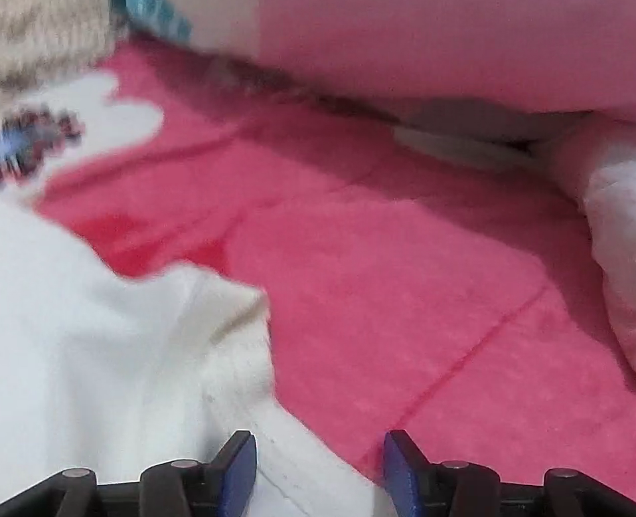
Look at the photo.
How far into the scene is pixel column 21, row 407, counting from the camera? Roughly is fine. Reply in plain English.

About 157mm from the camera.

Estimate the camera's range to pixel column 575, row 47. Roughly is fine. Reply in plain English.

Roughly 156mm from the viewpoint.

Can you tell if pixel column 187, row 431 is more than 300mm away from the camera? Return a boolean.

False

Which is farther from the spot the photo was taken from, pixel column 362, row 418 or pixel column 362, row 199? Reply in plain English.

The farther one is pixel column 362, row 199.

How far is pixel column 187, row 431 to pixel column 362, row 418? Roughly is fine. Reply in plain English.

approx 61mm

